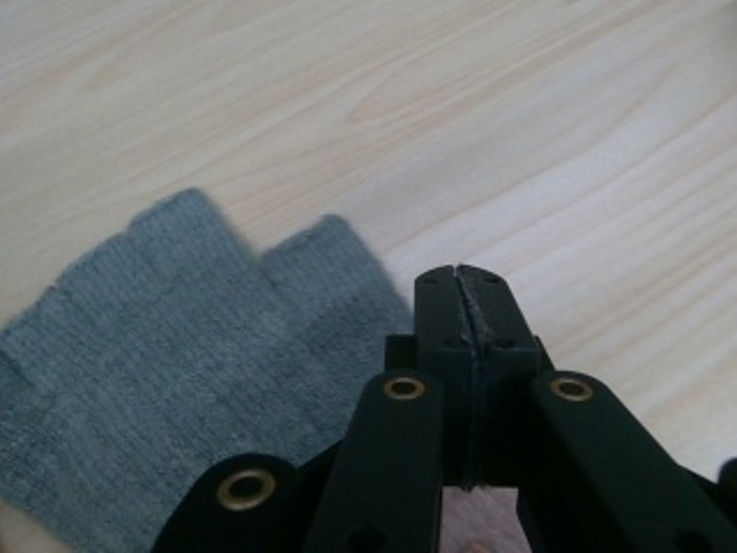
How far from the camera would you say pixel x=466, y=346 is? 7.8 centimeters
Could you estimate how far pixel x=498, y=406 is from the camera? 7.7 centimeters
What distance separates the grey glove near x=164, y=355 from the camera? 13.2 centimeters
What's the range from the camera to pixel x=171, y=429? 11.9 centimeters
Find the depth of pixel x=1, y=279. 16.0 centimeters
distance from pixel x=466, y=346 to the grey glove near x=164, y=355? 8.7 centimeters
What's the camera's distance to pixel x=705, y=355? 13.1 centimeters
